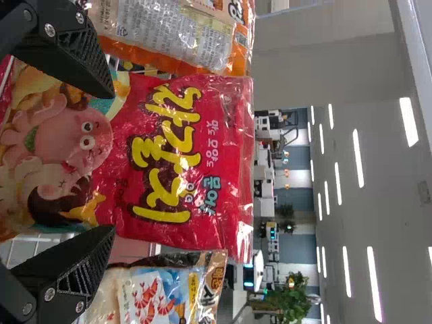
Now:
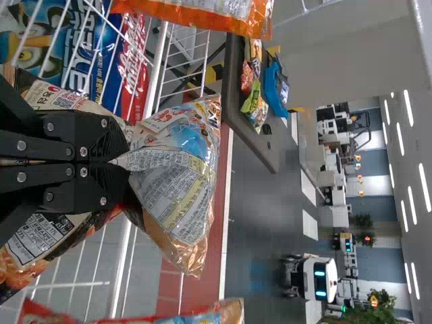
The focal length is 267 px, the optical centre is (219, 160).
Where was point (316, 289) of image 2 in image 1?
[244, 280]
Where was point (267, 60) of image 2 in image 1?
hidden
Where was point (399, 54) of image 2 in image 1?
[333, 71]
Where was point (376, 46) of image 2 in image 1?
[315, 61]
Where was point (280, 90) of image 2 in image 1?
hidden
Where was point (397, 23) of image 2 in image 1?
[334, 44]
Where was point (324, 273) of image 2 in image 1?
[252, 265]
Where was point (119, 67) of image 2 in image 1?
hidden
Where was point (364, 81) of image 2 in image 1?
[301, 91]
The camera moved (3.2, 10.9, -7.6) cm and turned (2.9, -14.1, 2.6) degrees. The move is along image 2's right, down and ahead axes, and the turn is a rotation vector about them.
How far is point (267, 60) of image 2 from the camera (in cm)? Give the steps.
Match in image 1: hidden, so can't triangulate
Estimated depth: about 162.3 cm
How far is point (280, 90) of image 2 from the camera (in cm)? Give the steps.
Match in image 1: hidden, so can't triangulate
Estimated depth: about 162.2 cm
